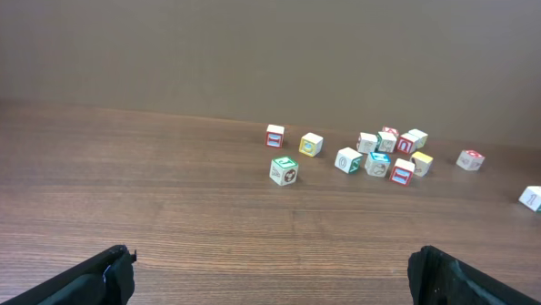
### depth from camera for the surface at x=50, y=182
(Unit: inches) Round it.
15 in

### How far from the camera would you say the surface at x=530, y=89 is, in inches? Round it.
25 in

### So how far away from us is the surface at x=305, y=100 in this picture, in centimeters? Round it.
62 cm

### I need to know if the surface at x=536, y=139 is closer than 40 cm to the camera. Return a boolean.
false

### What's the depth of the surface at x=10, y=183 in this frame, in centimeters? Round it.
36 cm

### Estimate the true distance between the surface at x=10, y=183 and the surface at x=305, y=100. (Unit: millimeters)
488 mm

